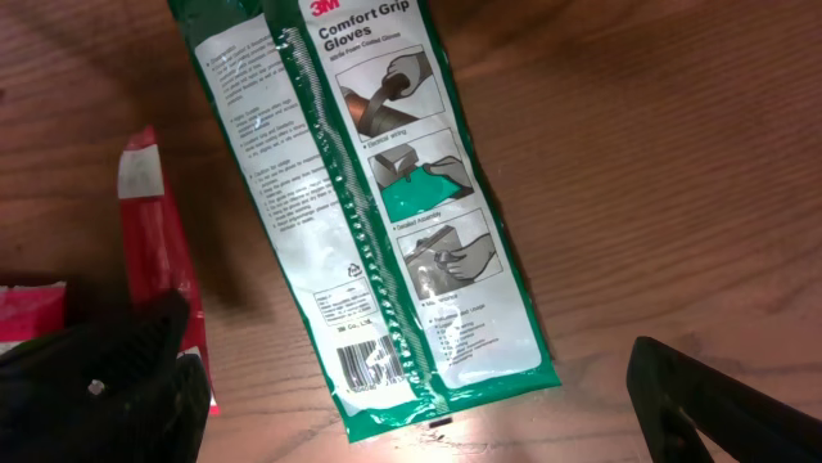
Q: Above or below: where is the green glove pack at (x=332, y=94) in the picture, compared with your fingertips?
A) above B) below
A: A)
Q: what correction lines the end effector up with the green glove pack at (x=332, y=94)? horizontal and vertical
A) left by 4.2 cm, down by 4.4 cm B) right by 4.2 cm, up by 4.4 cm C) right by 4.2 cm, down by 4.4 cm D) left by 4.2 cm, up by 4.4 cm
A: D)
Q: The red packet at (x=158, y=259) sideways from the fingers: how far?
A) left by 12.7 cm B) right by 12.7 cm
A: A)
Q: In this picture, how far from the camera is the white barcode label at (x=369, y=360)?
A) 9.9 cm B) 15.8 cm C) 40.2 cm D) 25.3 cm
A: D)
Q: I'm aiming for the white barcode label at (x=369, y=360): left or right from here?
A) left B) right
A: A)
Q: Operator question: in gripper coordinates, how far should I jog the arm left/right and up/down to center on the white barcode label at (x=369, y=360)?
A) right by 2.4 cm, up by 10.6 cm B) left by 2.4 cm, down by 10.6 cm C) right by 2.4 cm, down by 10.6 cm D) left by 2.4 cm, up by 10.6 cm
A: B)
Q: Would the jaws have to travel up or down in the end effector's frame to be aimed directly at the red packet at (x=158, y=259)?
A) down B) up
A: A)
